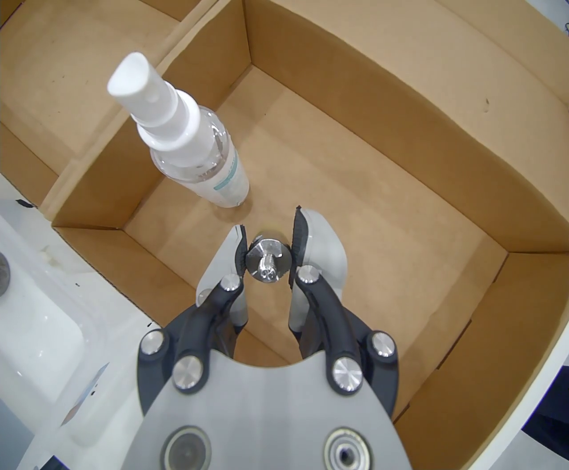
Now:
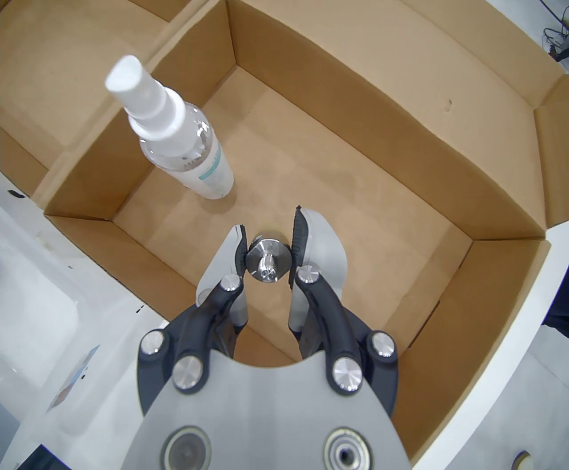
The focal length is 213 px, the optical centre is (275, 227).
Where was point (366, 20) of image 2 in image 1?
[391, 13]
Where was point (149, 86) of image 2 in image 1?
[158, 88]
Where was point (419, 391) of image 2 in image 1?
[449, 418]
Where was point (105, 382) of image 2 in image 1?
[116, 396]
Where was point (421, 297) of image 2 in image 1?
[451, 314]
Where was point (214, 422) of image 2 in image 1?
on the gripper
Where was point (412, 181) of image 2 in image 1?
[443, 188]
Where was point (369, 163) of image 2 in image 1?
[395, 167]
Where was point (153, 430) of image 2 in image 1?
on the gripper
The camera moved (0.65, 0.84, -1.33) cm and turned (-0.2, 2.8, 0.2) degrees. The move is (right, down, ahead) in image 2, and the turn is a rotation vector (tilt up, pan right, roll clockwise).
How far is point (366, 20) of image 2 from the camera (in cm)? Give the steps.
Match in image 1: (391, 13)
Lens distortion: too large to triangulate
Estimated depth ≈ 17.9 cm
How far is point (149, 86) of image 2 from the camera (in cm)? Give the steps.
Match in image 1: (158, 88)
Lens distortion: too large to triangulate
Estimated depth ≈ 7.5 cm
